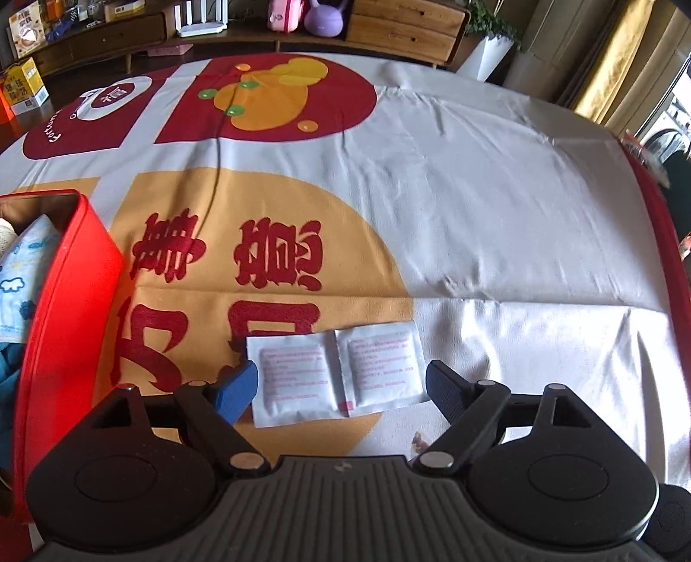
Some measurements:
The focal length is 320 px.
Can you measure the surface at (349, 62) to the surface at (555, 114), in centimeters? Around 34.2 centimeters
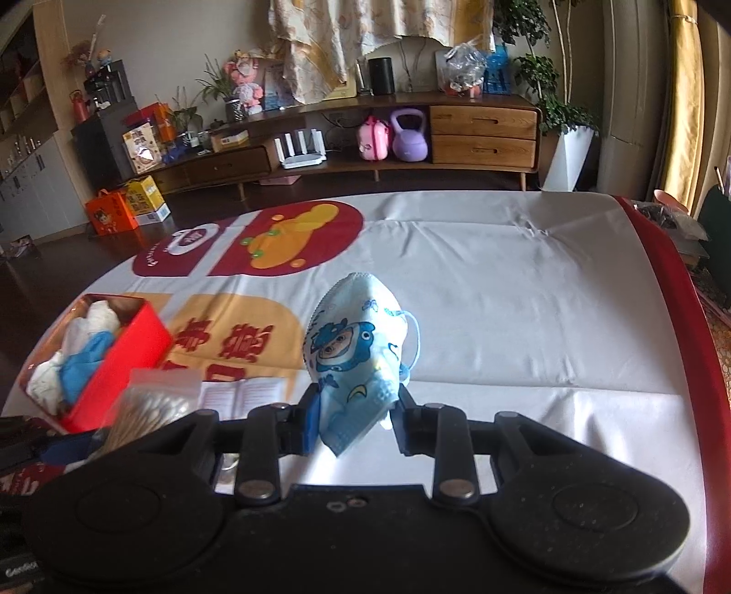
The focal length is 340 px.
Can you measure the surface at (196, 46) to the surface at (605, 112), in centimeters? Around 232.7 centimeters
